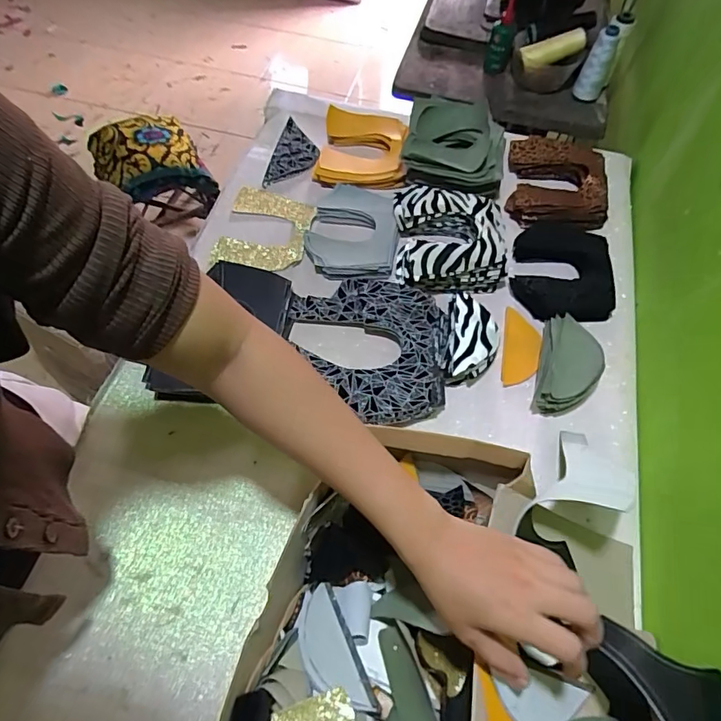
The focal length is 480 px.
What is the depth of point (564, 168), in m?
0.708
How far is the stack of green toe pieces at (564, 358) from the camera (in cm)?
57.3
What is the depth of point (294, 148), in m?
0.762
